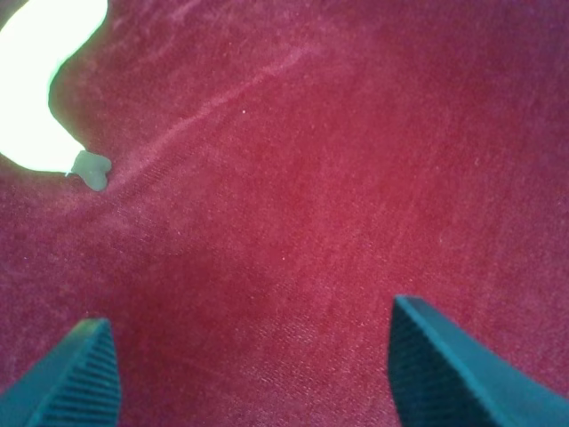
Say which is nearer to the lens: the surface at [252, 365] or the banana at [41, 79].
the surface at [252, 365]

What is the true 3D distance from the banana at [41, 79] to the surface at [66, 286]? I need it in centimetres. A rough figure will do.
about 16 centimetres

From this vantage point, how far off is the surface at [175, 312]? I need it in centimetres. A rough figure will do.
about 35 centimetres

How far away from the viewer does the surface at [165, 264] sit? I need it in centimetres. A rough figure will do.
about 37 centimetres

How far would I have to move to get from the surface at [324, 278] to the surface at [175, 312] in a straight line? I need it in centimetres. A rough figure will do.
about 10 centimetres

